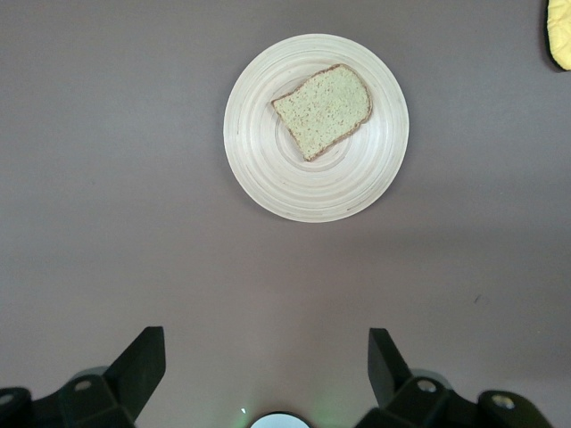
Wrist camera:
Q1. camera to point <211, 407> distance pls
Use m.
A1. 0.717

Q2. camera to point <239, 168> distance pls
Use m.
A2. 0.588

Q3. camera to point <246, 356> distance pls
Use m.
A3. 0.690

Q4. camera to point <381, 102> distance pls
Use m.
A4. 0.553

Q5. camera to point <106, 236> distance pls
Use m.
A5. 0.654

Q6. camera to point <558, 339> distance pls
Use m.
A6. 0.656

